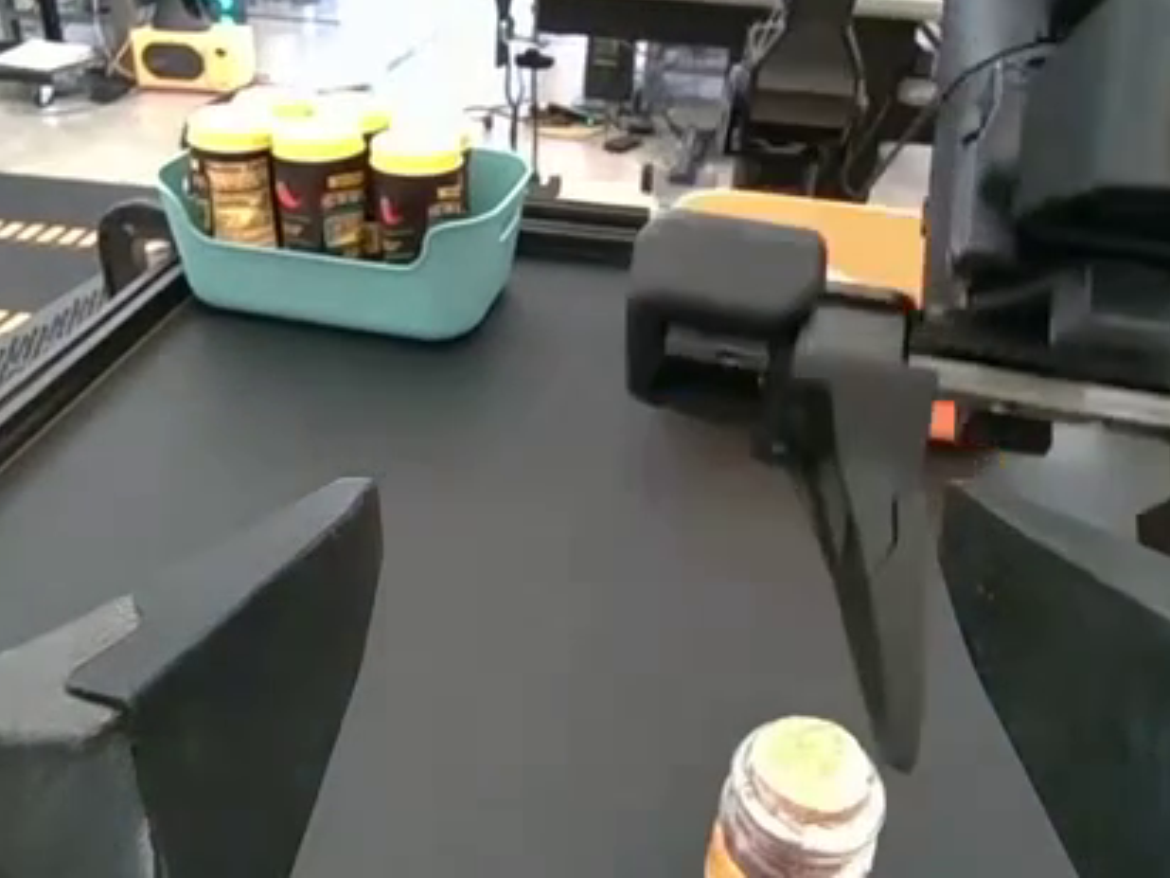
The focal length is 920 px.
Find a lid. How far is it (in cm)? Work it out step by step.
Position in the image: (231, 129)
Opposite edges: (188, 129), (271, 129)
Size in pixels = 271 - 188 = 83 px
True size ≈ 4.5 cm
Distance from the camera = focal length * true size / size in pixels = 920 * 4.5 / 83 = 49.9 cm
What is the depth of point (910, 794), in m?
0.300
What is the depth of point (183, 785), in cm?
6.5
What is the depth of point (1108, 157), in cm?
14.8
